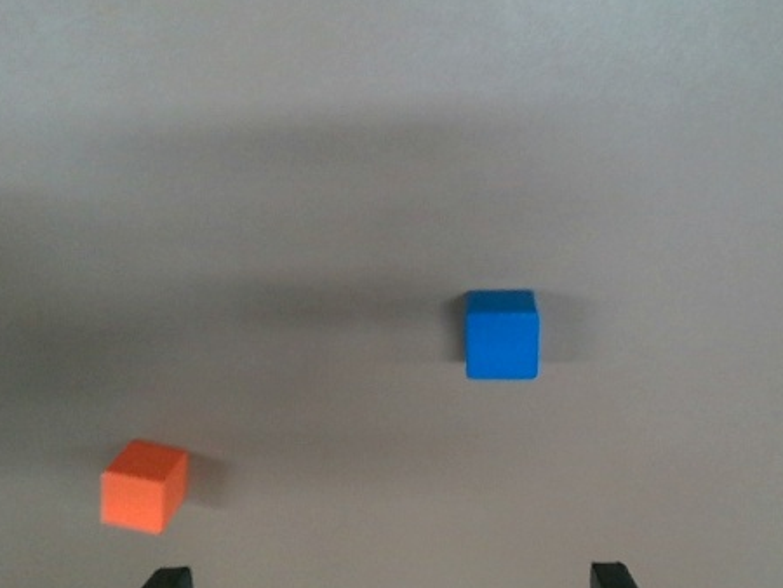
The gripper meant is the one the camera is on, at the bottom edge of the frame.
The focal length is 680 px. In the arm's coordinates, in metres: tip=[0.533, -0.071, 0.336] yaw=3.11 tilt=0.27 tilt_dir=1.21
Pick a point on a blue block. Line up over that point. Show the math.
Blue block: at (501, 334)
Spot straight below the gripper: (459, 239)
Offset right in the image: about 0.031 m
Offset up in the image: about -0.054 m
Image right, in the arm's axes = (cos(yaw), sin(yaw)) = (cos(3.11), sin(3.11)) = (-1.000, 0.032)
Image up, in the arm's axes = (-sin(yaw), cos(yaw)) = (-0.032, -1.000)
Move = offset right * image right + offset up * image up = 0.031 * (-1.000, 0.032) + (-0.054) * (-0.032, -1.000) = (-0.029, 0.055) m
Goal = tip + move = (0.533, -0.071) + (-0.029, 0.055) = (0.504, -0.016) m
Distance to move = sqrt((-0.029)^2 + 0.055^2) = 0.062 m
Lined up already (within 0.02 m)? 0.062 >= 0.02, so no
